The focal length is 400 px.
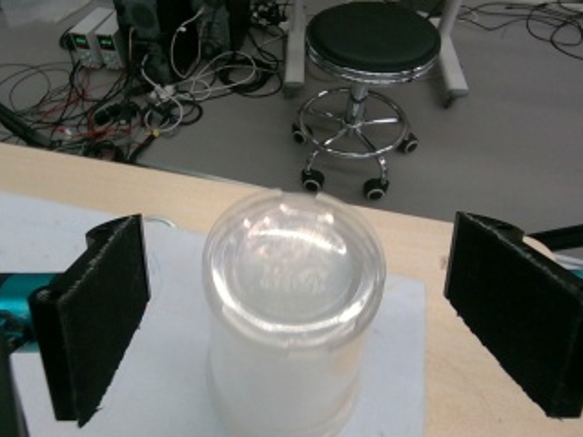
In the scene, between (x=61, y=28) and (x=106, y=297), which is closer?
(x=106, y=297)

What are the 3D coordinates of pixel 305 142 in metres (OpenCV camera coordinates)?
(0.042, -0.250, 1.321)

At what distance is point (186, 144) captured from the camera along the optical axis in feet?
4.245

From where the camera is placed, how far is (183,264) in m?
0.305

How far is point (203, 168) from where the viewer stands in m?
1.238

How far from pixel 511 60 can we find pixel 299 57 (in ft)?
2.750

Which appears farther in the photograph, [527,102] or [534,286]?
[527,102]

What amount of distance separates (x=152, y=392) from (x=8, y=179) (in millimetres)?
284

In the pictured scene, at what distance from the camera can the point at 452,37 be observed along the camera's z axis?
5.633 ft

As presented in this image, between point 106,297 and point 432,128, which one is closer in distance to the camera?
point 106,297

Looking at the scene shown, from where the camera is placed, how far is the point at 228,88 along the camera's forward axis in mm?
1468

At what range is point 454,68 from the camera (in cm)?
145.3

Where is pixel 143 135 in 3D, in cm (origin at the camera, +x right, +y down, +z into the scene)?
(-50.4, -28.1, 129.9)

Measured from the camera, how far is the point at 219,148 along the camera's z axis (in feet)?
4.246

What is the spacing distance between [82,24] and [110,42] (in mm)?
159

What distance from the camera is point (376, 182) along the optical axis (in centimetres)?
119.0

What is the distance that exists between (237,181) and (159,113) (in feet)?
1.389
